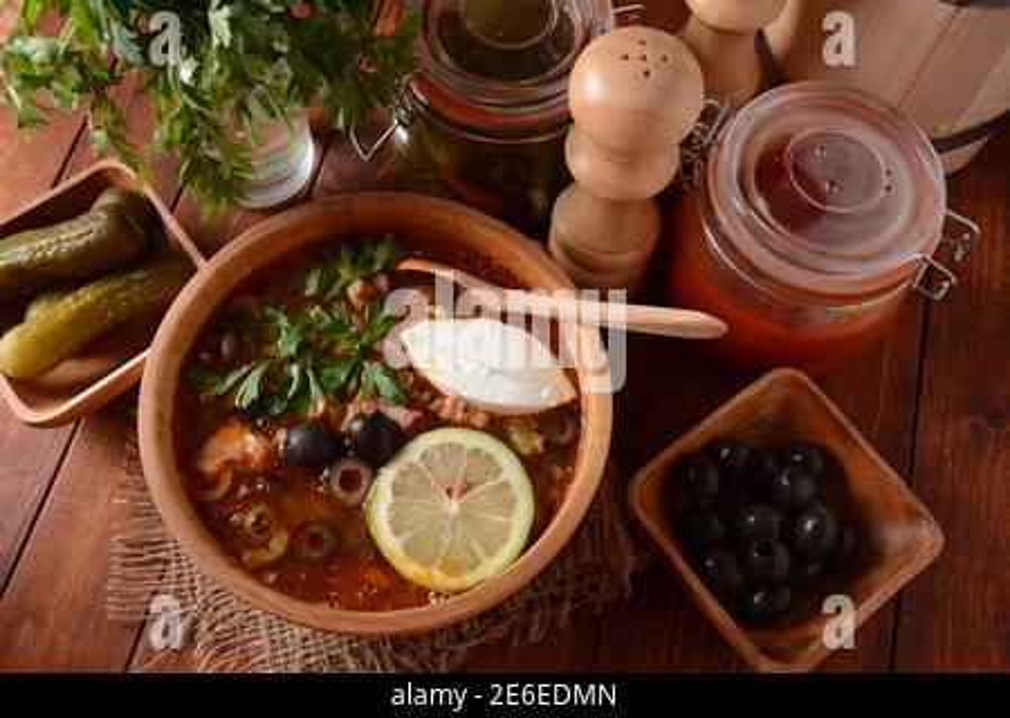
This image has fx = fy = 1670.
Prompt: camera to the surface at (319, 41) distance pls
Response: 0.632 m

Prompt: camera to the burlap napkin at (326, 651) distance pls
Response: 0.678 m

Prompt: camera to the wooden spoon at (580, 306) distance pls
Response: 0.667 m

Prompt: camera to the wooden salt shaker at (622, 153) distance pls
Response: 0.643 m

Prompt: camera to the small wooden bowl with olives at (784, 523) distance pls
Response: 0.676 m

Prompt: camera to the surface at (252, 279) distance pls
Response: 0.698 m

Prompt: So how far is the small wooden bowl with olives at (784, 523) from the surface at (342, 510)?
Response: 0.179 m

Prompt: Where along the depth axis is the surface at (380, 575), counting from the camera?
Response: 0.665 m

